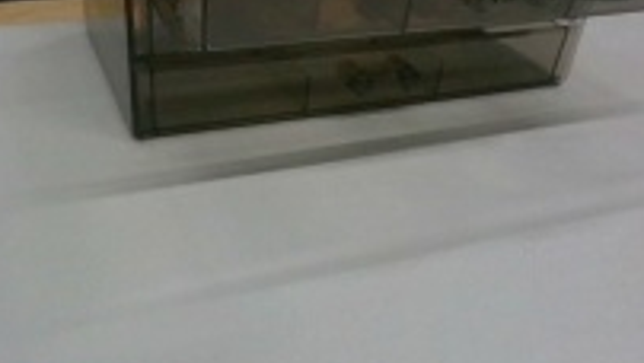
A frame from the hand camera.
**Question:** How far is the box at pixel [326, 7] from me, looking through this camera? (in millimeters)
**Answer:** Depth: 236 mm.

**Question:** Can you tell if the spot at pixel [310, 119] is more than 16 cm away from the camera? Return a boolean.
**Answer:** True

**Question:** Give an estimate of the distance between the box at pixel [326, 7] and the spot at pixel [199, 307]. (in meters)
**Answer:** I'd say 0.108 m.

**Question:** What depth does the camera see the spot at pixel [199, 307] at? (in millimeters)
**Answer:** It's roughly 226 mm from the lens.

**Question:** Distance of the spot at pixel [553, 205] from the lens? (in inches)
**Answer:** About 11.7 in.

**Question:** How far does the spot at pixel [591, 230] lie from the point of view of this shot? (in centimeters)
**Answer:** Estimated at 28.5 cm.

